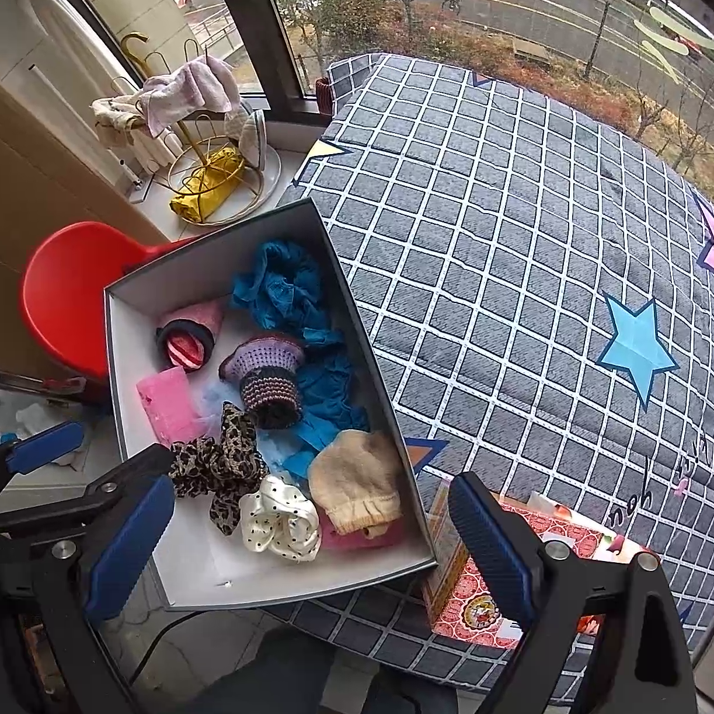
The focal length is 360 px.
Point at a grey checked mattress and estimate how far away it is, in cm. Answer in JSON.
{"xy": [511, 267], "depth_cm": 31.1}
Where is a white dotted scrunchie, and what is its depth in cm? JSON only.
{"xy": [278, 523], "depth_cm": 24.9}
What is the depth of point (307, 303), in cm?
29.7
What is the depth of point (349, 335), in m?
0.306
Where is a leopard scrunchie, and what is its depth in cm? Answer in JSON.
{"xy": [219, 465], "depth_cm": 25.2}
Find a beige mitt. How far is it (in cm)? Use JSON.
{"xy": [354, 477], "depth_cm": 24.3}
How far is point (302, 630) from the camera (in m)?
0.277
